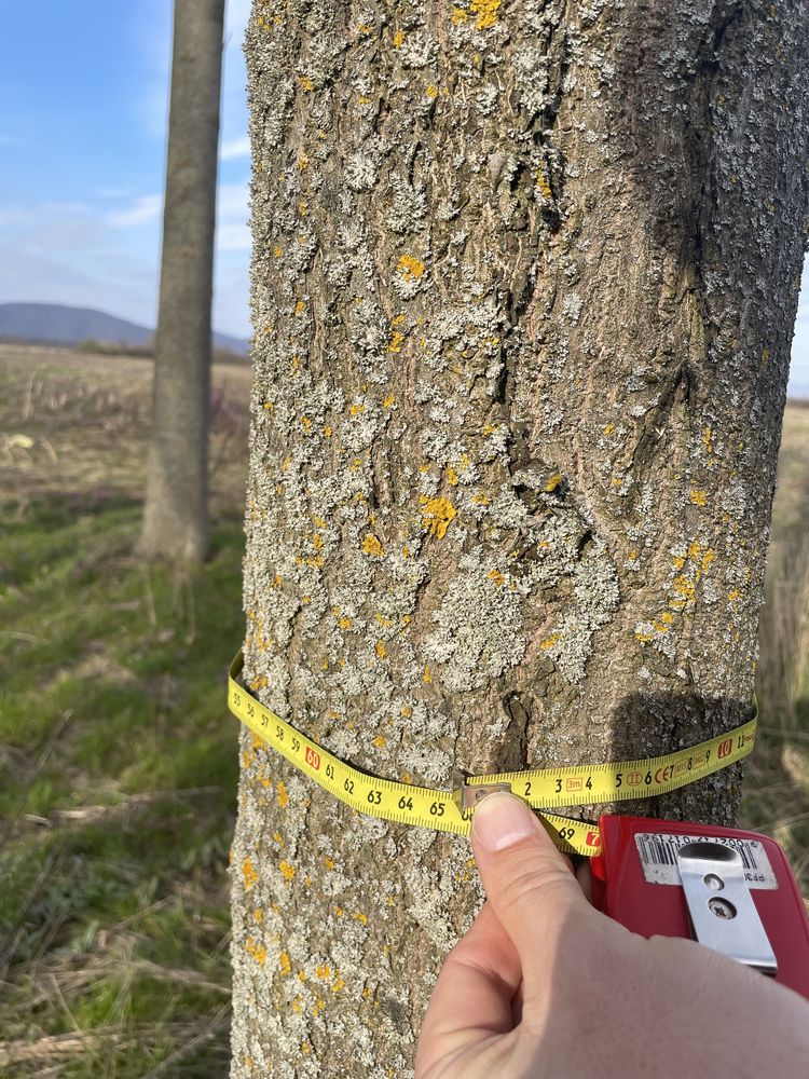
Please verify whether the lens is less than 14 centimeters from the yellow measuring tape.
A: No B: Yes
A
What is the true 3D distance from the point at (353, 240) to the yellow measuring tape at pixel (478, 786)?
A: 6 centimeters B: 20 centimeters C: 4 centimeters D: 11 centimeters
B
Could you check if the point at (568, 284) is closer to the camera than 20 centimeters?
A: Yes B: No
B
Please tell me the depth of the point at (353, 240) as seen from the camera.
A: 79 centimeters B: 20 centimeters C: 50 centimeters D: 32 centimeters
D
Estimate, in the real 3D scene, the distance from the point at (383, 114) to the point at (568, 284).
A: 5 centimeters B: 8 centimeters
B
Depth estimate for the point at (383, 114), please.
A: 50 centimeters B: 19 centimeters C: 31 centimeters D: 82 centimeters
C
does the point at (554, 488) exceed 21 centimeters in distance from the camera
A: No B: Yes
B
